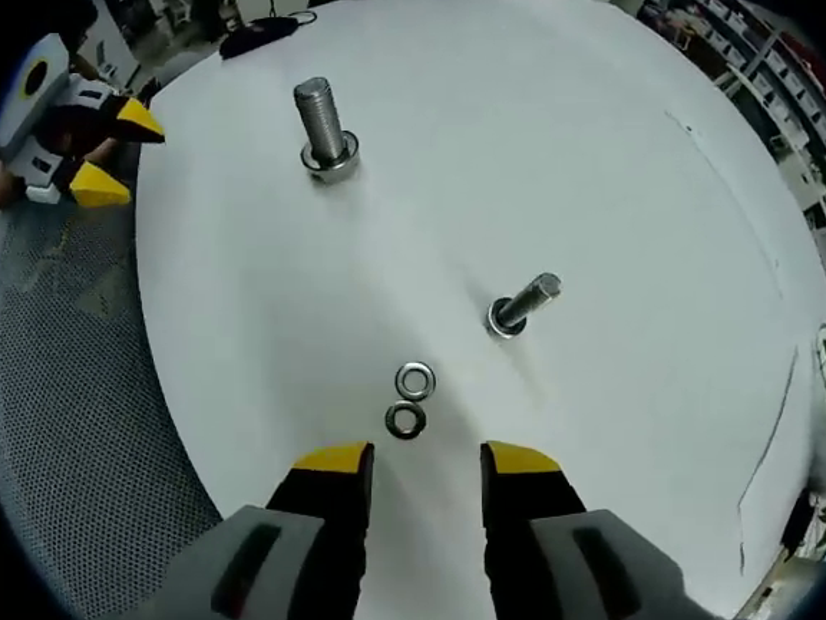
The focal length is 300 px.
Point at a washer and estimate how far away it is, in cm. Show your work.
Position in the image: (420, 368)
Endpoints: (395, 381), (435, 381)
Size in the image = 435 - 395 = 40 px
Real size: about 1.9 cm
Distance = focal length * real size / size in the image = 300 * 1.9 / 40 = 14.2 cm
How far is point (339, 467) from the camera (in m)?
0.087
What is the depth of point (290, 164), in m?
0.179
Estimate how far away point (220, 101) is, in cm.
21.0
